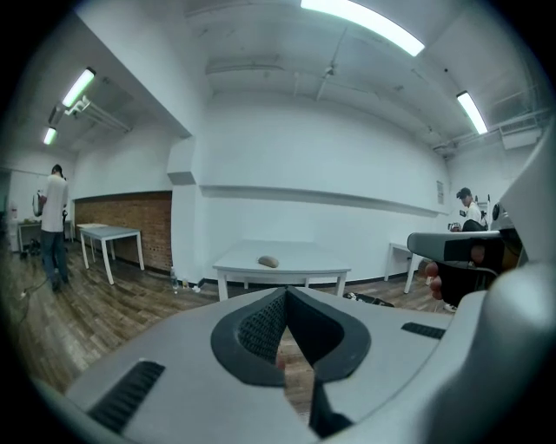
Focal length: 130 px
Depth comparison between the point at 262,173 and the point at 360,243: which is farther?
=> The point at 360,243
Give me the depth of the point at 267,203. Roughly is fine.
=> 1.8m
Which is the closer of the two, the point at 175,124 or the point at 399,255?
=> The point at 175,124
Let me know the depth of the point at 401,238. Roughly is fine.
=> 2.0m
